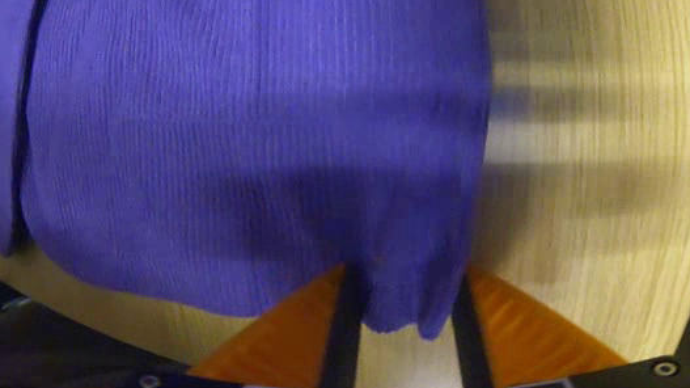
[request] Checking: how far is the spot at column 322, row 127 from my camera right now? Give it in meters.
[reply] About 0.129 m
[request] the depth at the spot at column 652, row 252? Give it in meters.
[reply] About 0.120 m
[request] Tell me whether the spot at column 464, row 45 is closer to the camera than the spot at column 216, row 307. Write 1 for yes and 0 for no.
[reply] 1
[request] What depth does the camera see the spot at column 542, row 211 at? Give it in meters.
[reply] About 0.126 m
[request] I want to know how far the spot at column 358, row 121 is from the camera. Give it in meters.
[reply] About 0.127 m
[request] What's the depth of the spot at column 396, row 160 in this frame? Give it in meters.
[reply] About 0.128 m
